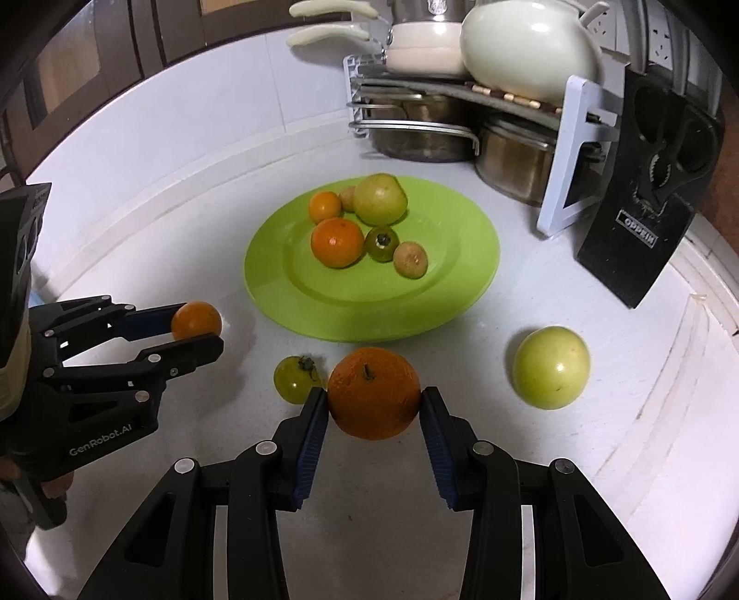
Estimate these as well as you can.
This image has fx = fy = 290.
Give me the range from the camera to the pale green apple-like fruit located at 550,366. I'd say 127 mm.
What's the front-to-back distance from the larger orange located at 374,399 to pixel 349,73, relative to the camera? Depth difference is 240 mm.
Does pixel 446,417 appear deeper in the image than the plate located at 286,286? No.
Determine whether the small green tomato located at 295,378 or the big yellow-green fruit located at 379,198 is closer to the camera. Pretty sure it's the small green tomato.
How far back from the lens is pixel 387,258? Roughly 217 mm from the viewpoint.
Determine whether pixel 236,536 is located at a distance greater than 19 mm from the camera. Yes.
